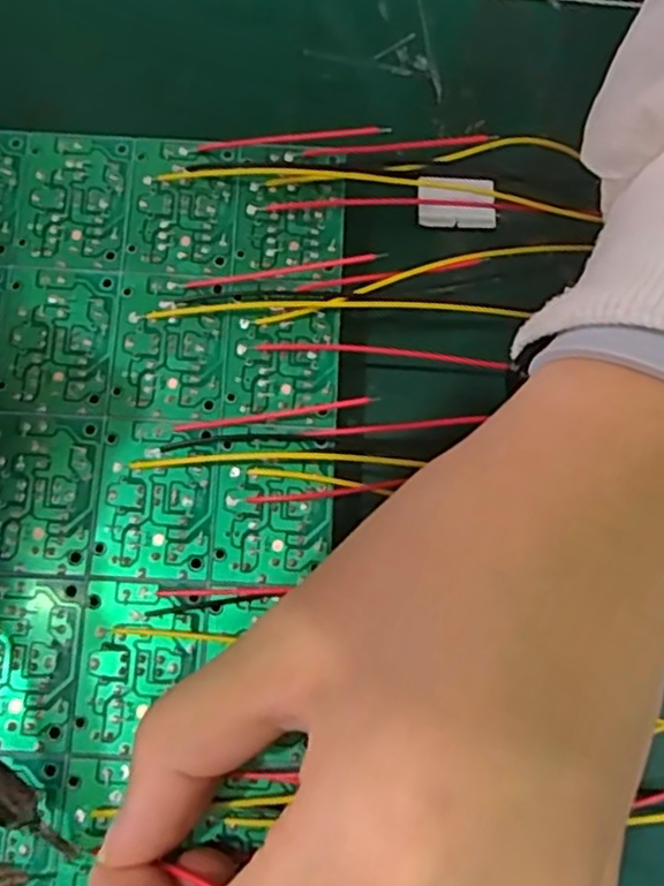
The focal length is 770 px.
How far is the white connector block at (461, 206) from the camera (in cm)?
19.9
